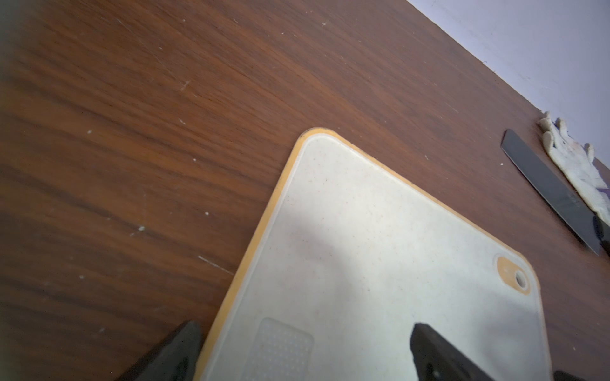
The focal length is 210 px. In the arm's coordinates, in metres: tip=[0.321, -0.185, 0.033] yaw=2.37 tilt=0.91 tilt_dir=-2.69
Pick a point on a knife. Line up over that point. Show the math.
Knife: pixel (551, 188)
Going straight down, the gripper lands at: (290, 320)
Gap right in the picture: about 0.382 m
Gap up in the picture: about 0.140 m
Picture right, in the arm's axes = (cos(yaw), sin(yaw)) = (cos(2.37), sin(2.37)) = (-0.717, 0.697)
Picture up, in the arm's axes = (-sin(yaw), cos(yaw)) = (-0.697, -0.717)
Move = gap right * picture right + gap up * picture up = 0.382 * (-0.717, 0.697) + 0.140 * (-0.697, -0.717) = (-0.371, 0.166) m
Goal = tip + move = (0.321, -0.185) + (-0.371, 0.166) = (-0.050, -0.019) m
Distance to move = sqrt((-0.371)^2 + 0.166^2) = 0.406 m
Lined up already (within 0.02 m)? 0.406 >= 0.02, so no
